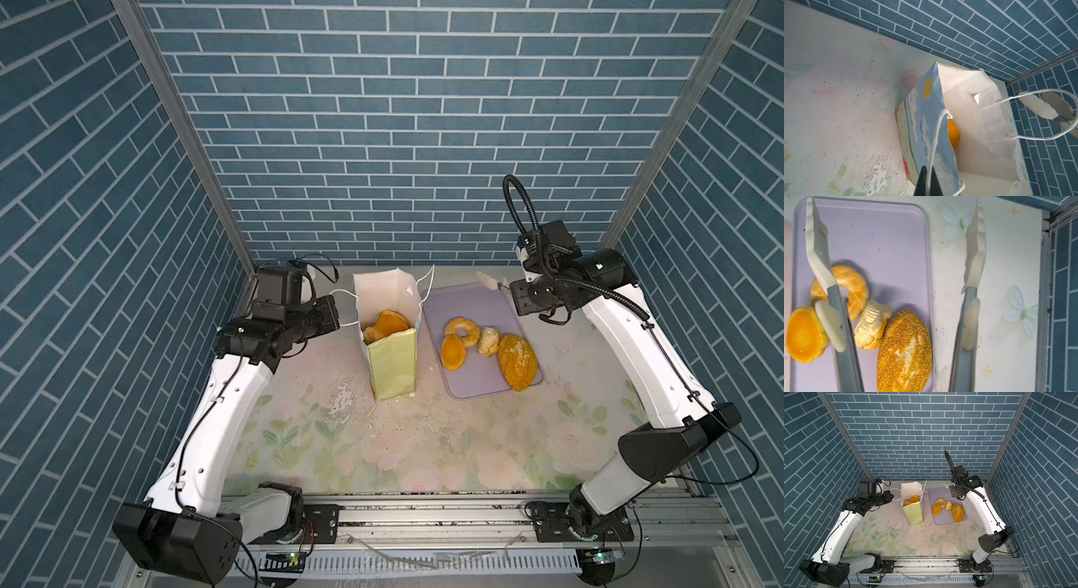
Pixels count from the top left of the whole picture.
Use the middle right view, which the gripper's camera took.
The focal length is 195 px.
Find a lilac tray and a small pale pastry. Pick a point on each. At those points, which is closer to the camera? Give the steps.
Lilac tray: pixel (877, 231), depth ≈ 41.3 cm
Small pale pastry: pixel (873, 324), depth ≈ 30.8 cm
Compare the depths: 30.8 < 41.3
Closer: small pale pastry
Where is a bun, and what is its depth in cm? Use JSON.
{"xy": [803, 335], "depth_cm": 32.0}
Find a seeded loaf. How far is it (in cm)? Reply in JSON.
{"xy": [904, 360], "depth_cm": 32.9}
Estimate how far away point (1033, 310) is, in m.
0.458
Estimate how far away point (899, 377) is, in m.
0.325
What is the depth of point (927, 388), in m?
0.392
